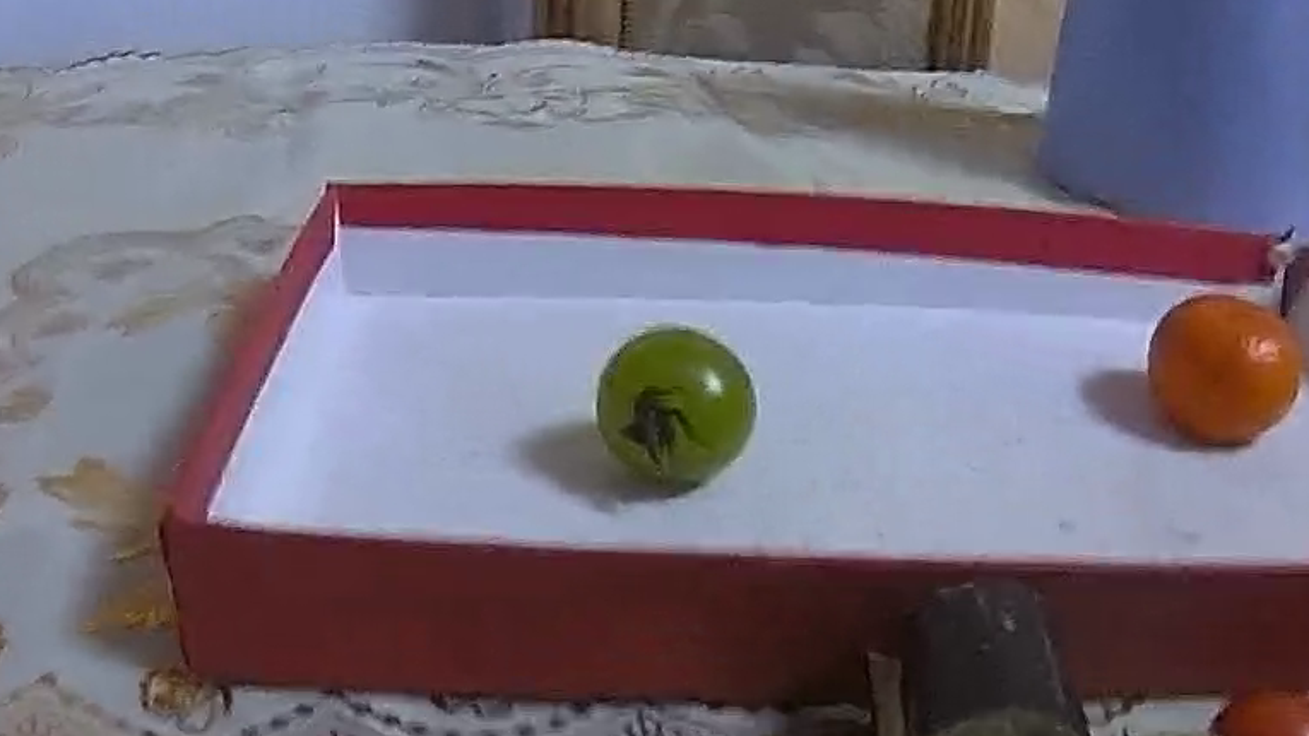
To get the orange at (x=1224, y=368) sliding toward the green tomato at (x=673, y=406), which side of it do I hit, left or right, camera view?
right

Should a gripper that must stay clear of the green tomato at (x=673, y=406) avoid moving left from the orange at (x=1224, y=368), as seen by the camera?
yes

